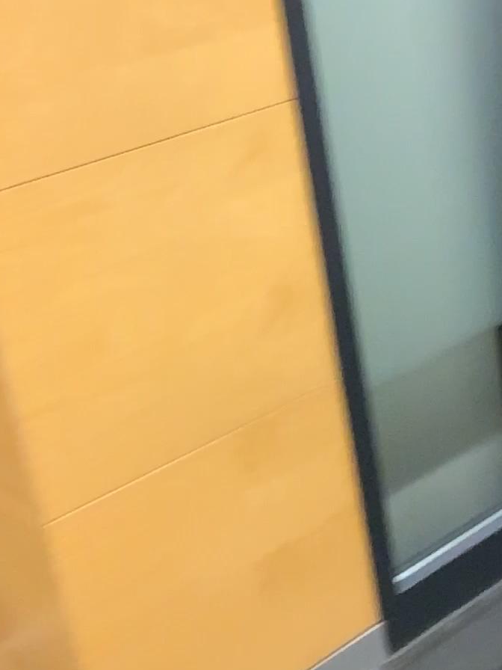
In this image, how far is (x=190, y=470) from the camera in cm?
195

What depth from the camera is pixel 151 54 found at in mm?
1759

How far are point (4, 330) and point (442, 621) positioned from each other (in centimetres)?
115

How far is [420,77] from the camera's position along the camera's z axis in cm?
223

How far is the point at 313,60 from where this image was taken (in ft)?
6.79

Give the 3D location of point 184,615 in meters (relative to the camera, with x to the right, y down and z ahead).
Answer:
(-0.11, 0.46, 2.00)

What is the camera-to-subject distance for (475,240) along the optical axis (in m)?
2.41

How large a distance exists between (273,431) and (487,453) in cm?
82

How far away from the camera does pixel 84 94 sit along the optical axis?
1.70m

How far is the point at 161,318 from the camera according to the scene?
1860 millimetres

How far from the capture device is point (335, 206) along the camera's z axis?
217 cm

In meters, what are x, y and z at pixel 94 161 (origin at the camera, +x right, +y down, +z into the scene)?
(-0.23, -0.25, 1.73)

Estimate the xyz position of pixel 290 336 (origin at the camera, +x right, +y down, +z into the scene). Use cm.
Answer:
(7, 0, 202)

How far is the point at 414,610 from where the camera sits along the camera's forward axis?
2360 millimetres
